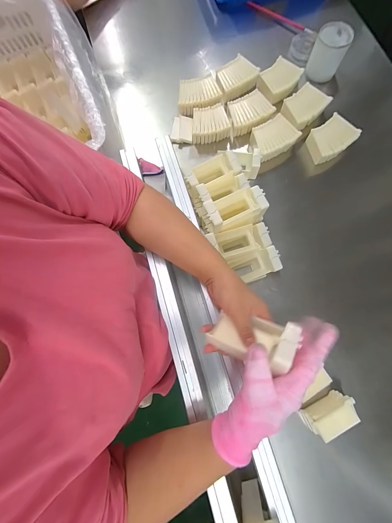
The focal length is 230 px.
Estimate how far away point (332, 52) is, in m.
0.56
